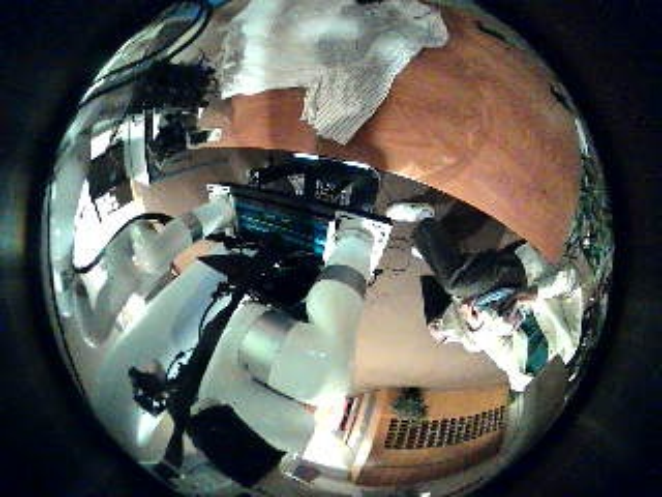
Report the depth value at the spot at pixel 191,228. About 0.349 metres
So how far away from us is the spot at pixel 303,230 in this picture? About 0.427 metres
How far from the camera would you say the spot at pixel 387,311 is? About 1.552 metres
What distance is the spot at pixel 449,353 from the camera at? About 1.632 metres
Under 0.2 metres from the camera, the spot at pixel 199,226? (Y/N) N
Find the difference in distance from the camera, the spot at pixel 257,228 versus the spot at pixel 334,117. About 0.281 metres
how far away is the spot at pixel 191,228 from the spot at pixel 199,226 About 0.026 metres
